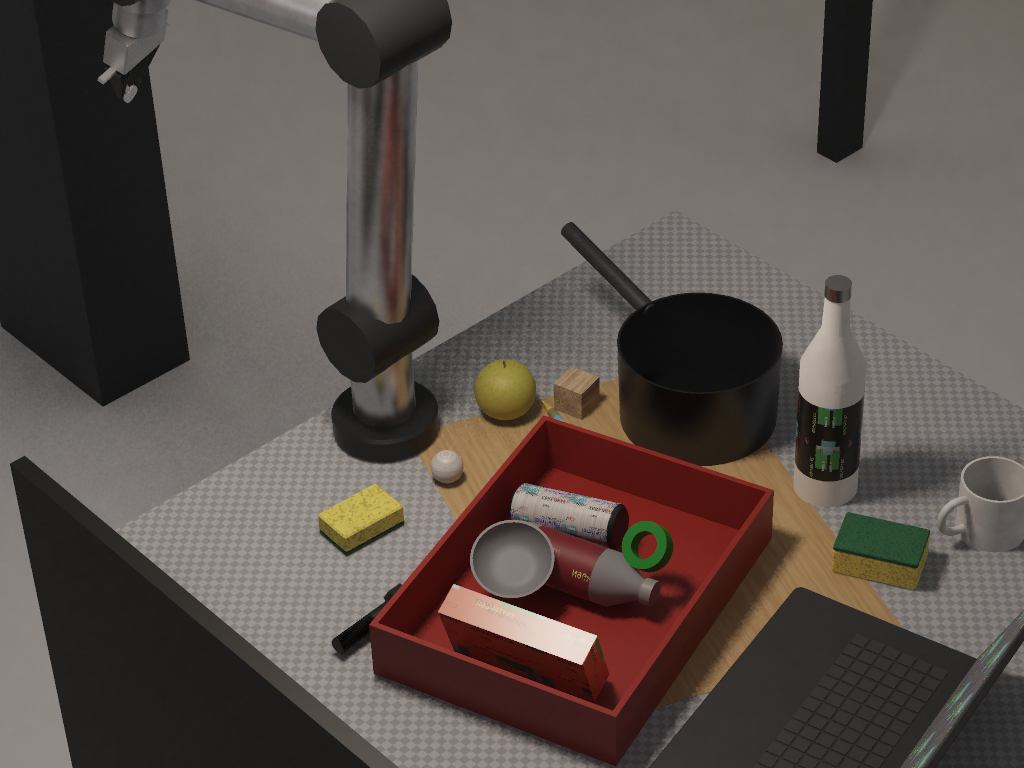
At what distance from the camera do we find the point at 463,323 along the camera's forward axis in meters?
4.702

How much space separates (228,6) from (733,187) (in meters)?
2.376

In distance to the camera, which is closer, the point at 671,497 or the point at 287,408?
the point at 671,497

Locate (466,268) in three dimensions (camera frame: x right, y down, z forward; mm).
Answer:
(-89, -226, 4839)

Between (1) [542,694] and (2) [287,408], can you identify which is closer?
(1) [542,694]

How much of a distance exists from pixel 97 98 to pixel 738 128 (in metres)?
1.553

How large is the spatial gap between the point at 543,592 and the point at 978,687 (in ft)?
1.888

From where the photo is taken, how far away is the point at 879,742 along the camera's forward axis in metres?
2.615

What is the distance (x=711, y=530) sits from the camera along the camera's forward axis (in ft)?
9.498

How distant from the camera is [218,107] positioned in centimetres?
532.4

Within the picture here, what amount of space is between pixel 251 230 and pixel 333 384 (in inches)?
21.09

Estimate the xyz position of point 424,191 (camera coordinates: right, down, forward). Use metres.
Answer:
(-0.179, -0.393, 5.051)

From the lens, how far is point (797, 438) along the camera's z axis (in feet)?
9.511

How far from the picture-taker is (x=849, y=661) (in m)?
2.708

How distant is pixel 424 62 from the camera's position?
5443 millimetres

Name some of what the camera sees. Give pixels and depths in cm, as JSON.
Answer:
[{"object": "pot", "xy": [692, 361], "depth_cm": 313.1}, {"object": "can", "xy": [571, 514], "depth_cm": 284.1}]

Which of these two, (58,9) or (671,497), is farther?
(58,9)

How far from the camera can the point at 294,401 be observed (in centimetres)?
453.3
